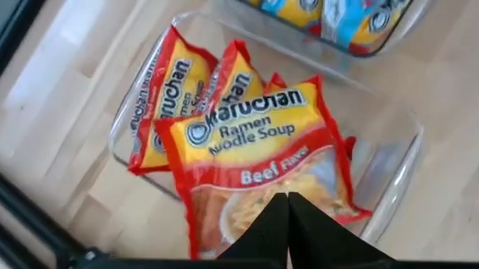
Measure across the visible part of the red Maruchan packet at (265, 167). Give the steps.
True size ≈ 13.3 cm
Endpoints: (179, 192), (343, 146)
Apparent size = √((343 − 179)² + (192 − 146)²) = 170 px
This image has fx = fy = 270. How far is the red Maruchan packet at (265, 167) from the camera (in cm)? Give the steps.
Depth = focal length × true size ÷ apparent size = 270 × 13.3 ÷ 170 = 21.1 cm
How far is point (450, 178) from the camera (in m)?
0.28
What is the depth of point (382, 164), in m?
0.30
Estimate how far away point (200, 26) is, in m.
0.36
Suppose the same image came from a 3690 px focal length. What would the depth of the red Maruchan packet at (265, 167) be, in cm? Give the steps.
Depth = focal length × true size ÷ apparent size = 3690 × 13.3 ÷ 170 = 288.7 cm
